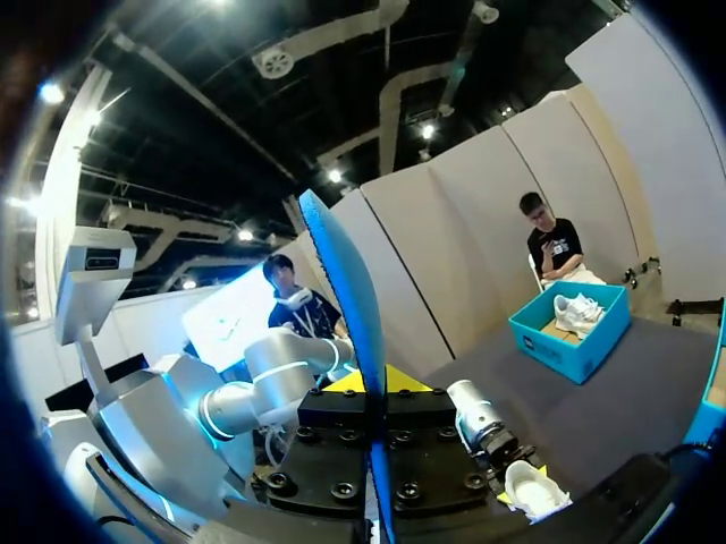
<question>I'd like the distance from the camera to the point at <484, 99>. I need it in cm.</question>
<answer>The point at <484, 99> sits about 399.8 centimetres away.</answer>
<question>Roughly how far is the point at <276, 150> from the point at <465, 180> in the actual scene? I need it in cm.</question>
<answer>roughly 394.3 centimetres</answer>
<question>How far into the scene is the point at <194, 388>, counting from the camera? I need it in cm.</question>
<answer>About 40.4 centimetres from the camera.</answer>
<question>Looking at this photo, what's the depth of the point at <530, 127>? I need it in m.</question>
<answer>It's 1.472 metres away.</answer>
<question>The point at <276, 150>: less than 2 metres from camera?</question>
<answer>No</answer>
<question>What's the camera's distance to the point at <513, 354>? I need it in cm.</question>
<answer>Roughly 79.0 centimetres.</answer>
